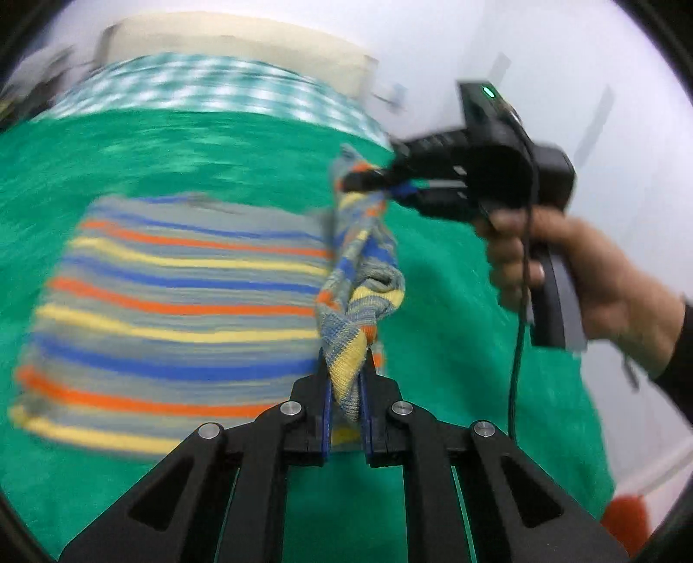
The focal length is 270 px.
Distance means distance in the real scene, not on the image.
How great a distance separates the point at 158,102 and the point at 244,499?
1.150 meters

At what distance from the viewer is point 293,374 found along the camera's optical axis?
0.477 ft

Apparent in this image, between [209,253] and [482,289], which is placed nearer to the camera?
[209,253]

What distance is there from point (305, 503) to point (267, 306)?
0.431ft

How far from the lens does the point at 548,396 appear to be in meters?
0.289

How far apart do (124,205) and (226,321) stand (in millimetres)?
203

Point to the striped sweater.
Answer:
[182,311]

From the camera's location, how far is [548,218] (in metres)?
0.151

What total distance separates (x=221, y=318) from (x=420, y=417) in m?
0.134

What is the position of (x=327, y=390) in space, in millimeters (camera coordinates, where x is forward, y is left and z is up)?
(88, 5, -36)

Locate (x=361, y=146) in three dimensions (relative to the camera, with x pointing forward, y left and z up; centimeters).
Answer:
(79.9, -6.7, 46.9)

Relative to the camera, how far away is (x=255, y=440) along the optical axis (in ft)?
0.200

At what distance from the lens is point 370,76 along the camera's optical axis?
4.077 feet

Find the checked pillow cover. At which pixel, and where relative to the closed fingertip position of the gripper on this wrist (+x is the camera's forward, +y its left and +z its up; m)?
(208,92), offset (0.642, 0.543, 0.832)

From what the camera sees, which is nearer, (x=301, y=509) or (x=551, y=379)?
(x=301, y=509)

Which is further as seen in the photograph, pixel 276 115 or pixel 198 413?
pixel 276 115

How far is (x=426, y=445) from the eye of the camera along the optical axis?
0.059 metres

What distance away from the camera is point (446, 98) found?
146.0 centimetres

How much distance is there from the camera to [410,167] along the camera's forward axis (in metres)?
0.186
